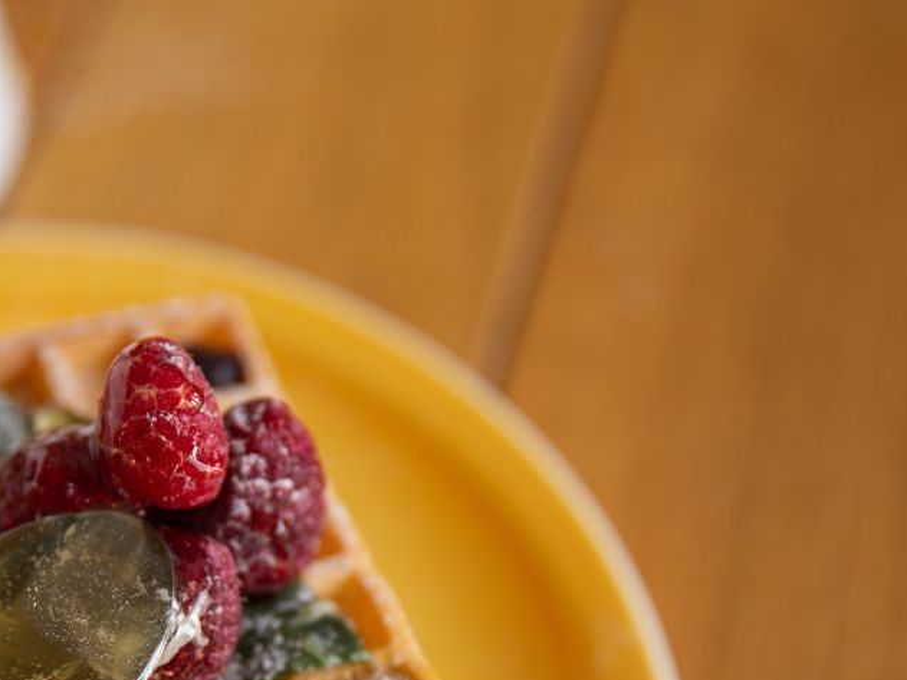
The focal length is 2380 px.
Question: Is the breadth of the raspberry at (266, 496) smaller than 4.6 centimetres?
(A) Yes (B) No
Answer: (A) Yes

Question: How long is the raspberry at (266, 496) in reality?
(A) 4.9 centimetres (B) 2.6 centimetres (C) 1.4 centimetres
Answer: (B) 2.6 centimetres

